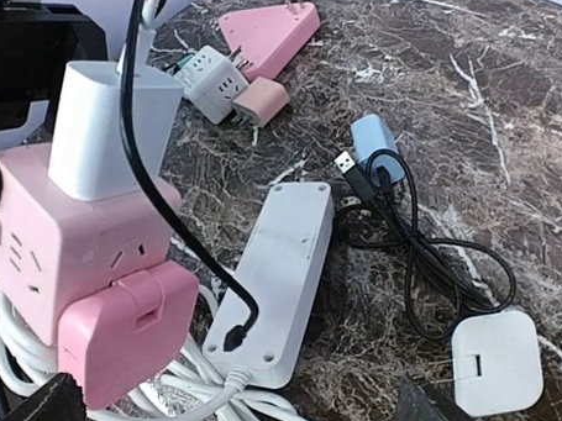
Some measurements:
Set the gripper width for the white plug seen at [210, 78]: how wide is it in centimeters?
=> That'd be about 7 cm.
For the white plug seen at [210, 78] and the pink socket cube seen at [54, 248], which is farther from the camera?
=> The farther one is the white plug.
